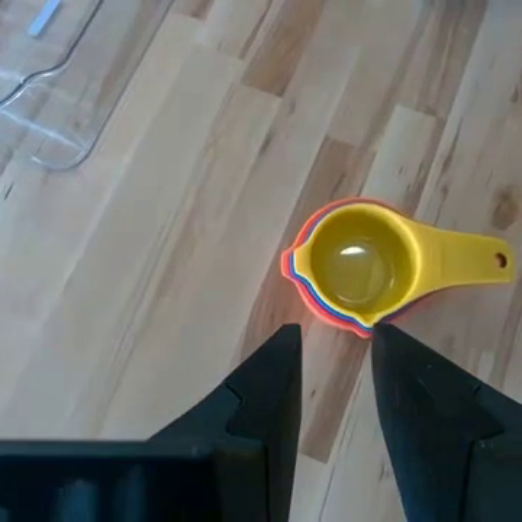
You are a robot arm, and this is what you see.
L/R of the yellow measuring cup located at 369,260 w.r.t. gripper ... right
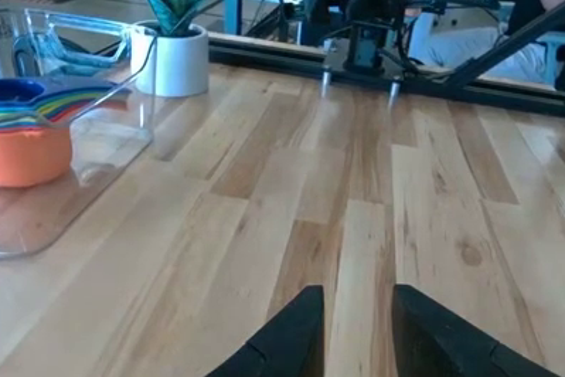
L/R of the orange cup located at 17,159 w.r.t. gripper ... left
